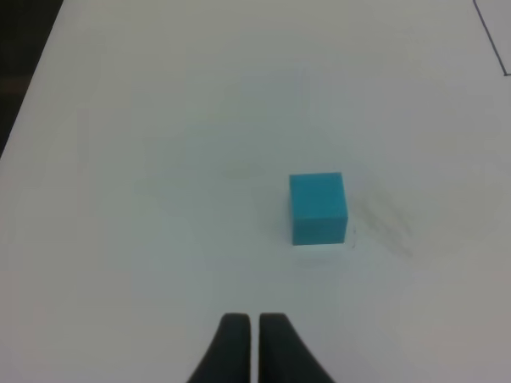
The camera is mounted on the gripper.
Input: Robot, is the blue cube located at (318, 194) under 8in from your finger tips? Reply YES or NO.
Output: NO
